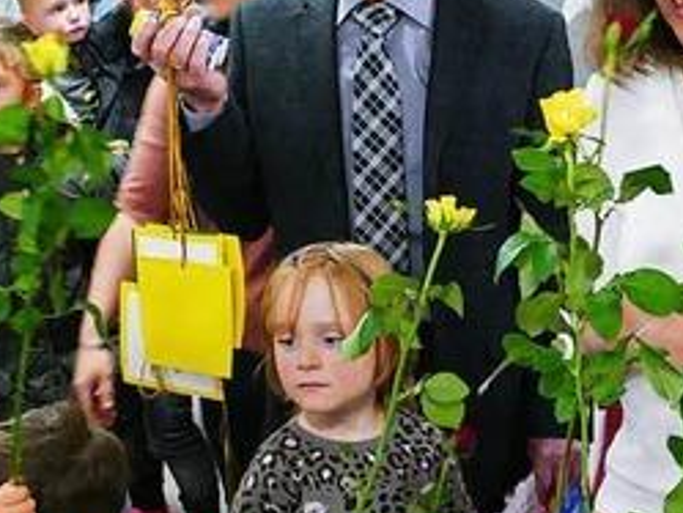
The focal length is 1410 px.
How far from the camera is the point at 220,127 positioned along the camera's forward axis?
198 cm

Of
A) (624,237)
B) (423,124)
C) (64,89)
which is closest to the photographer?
(624,237)

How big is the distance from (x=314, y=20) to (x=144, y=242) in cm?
42

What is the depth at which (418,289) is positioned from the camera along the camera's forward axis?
151 cm

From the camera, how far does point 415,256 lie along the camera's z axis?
2046 mm

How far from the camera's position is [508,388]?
2091 mm

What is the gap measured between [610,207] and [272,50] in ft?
2.86

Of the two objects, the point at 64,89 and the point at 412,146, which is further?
the point at 64,89

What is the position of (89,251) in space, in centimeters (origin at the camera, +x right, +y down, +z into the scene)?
(-49, -1, 289)

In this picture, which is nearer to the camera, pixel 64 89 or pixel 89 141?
pixel 89 141

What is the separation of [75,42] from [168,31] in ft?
5.07

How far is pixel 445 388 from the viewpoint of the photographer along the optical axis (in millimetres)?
1327

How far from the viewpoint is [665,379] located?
1117 millimetres

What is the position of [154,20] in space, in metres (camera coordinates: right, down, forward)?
(-0.23, -0.29, 1.82)

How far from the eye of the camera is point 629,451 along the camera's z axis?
4.49ft

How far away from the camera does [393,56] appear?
6.66ft

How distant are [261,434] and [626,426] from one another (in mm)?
1268

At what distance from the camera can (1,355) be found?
9.40ft

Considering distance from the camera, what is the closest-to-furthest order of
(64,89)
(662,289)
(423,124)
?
(662,289), (423,124), (64,89)

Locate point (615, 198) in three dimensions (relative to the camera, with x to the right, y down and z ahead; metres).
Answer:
(0.24, -0.05, 1.24)

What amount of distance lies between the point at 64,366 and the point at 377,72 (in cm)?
113

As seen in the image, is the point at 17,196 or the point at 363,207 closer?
the point at 17,196

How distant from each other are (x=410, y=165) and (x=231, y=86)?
29cm
